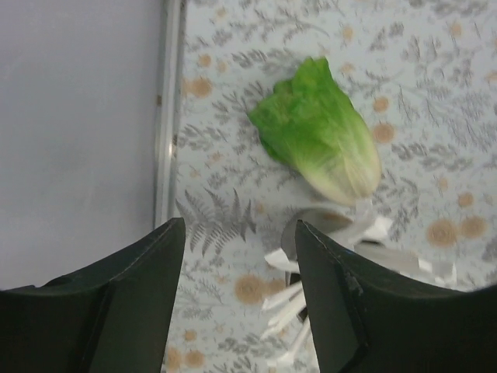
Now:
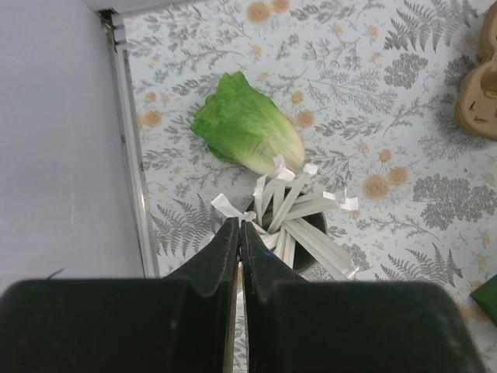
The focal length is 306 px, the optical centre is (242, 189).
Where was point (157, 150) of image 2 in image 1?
[198, 126]
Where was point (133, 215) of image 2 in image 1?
[154, 192]
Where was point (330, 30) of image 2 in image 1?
[446, 29]
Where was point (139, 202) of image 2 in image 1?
[164, 180]
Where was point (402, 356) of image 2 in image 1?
on the gripper
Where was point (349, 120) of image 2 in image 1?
[434, 148]
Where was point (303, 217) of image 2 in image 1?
hidden
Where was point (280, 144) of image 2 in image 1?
[355, 163]
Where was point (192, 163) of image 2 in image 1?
[236, 152]
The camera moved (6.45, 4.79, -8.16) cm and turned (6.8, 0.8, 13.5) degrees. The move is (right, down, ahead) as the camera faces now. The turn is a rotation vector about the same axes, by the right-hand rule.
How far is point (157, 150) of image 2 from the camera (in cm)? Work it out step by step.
Match in image 1: (198, 126)
Lens distortion: small
Corrected for the turn = (198, 126) rotated by (-6.8, -0.8, -13.5) degrees = (185, 175)
Shift in x = 185 - 157 = 28 px
Pixels from centre = 185 - 242 = -57 px
Depth = (focal length × move right - pixels from centre × move ahead) / shift = (306 × 6.45 - (-57) × (-8.16)) / 28 = (1973.7 - 465.12) / 28 = 1508.58 / 28 = 53.9 cm
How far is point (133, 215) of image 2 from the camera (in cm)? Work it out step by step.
Match in image 1: (154, 192)
Lens distortion: small
Corrected for the turn = (154, 192) rotated by (-6.8, -0.8, -13.5) degrees = (156, 250)
Shift in y = 250 - 215 = 35 px
Pixels from centre = 250 - 189 = 61 px
Depth = (focal length × move down - pixels from centre × move ahead) / shift = (306 × 4.79 - 61 × (-8.16)) / 35 = (1465.74 - (-497.76)) / 35 = 1963.5 / 35 = 56.1 cm
